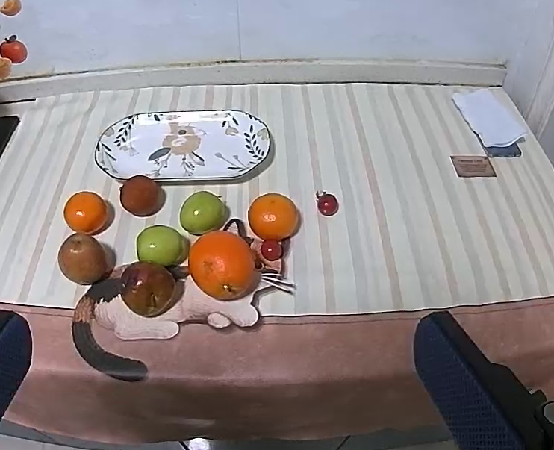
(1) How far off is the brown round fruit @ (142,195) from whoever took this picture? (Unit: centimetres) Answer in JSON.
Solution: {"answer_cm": 62.3}
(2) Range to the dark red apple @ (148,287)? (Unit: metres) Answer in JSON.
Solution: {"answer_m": 0.515}
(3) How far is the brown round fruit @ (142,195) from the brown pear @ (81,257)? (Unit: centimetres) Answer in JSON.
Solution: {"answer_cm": 13.1}
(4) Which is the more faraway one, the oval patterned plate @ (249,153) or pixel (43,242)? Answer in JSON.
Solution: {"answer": "oval patterned plate @ (249,153)"}
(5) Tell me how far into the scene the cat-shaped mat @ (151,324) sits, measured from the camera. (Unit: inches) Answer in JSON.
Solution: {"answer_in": 21.3}
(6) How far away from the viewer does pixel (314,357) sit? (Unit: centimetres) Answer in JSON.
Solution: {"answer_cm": 52.5}
